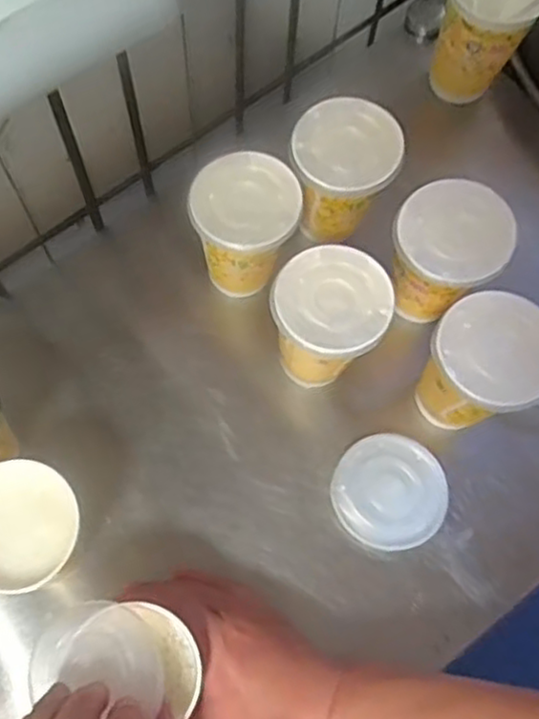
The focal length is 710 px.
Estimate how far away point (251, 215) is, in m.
0.505
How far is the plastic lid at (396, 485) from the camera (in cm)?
52.0
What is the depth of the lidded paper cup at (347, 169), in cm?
55.0
